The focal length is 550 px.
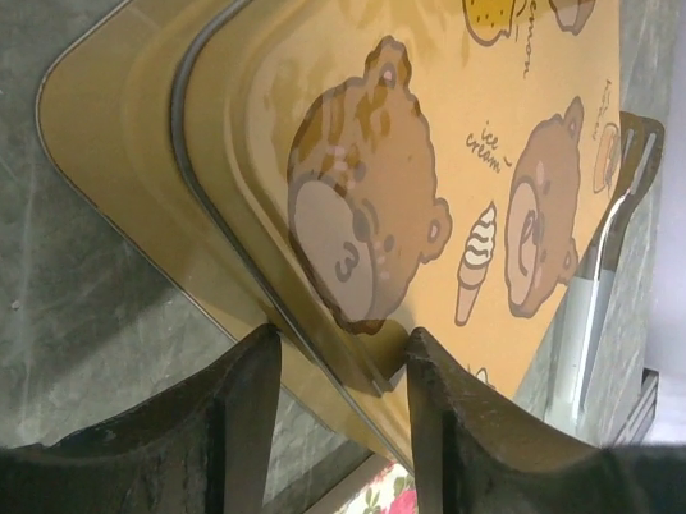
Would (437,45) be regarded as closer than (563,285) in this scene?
Yes

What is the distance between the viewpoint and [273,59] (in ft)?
0.32

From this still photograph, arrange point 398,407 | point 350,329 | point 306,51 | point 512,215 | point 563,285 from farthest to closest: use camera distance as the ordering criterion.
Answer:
point 563,285, point 512,215, point 398,407, point 350,329, point 306,51

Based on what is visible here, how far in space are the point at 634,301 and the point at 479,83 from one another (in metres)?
0.49

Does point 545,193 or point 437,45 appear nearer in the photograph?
point 437,45

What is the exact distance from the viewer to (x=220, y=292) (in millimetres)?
137

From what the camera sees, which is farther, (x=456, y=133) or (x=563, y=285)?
(x=563, y=285)

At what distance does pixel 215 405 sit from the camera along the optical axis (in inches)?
3.54

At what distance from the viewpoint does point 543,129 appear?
18.5 centimetres

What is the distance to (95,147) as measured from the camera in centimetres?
11.9

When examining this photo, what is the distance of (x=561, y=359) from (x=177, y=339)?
1.040 ft

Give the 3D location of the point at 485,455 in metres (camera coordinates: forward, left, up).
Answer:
(0.065, -0.017, -0.024)

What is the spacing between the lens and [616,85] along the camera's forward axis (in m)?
0.23

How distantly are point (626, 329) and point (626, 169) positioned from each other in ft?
0.86

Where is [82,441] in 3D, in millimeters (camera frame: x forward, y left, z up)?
(73, 34, -24)

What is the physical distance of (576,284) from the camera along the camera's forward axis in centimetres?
37.7

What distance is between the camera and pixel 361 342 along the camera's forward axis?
0.13 meters

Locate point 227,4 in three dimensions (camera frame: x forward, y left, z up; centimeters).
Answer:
(9.8, 2.0, 4.4)

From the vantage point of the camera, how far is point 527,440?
0.239 feet

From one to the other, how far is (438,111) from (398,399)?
75 mm

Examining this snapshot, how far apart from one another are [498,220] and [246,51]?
0.340 ft

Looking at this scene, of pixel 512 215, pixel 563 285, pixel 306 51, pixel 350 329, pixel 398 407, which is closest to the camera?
pixel 306 51

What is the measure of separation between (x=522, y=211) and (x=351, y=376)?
89 millimetres
